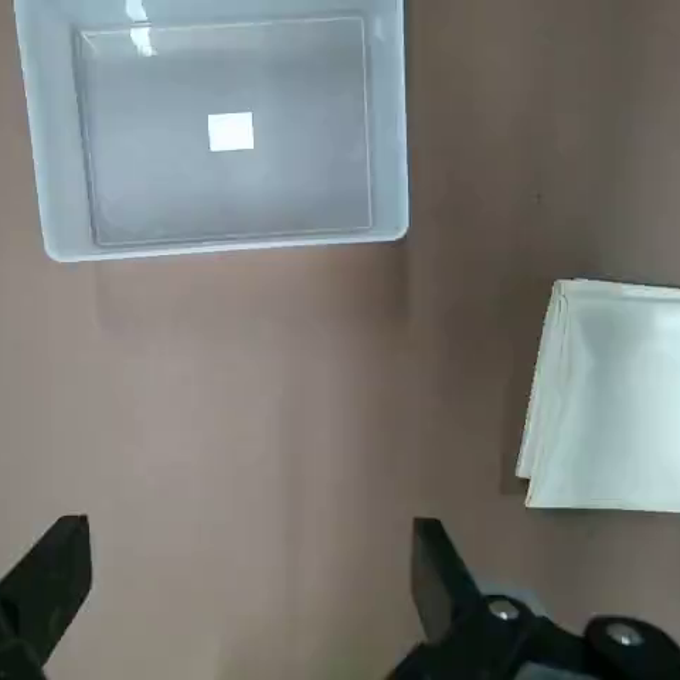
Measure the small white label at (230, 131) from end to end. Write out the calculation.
Real span: about 4.5 cm
Opposite edges: (208, 133), (252, 130)
Span in pixels = sqrt((252 - 208)^2 + (133 - 130)^2) = 44 px
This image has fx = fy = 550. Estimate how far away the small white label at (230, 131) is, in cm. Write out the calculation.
Depth = focal length * real span / span in pixels = 550 * 4.5 / 44 = 56.2 cm
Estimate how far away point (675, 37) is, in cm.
55.4
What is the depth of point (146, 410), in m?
0.608
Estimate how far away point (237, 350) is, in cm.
60.0
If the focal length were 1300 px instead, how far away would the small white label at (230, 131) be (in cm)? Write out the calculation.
Depth = focal length * real span / span in pixels = 1300 * 4.5 / 44 = 133.0 cm
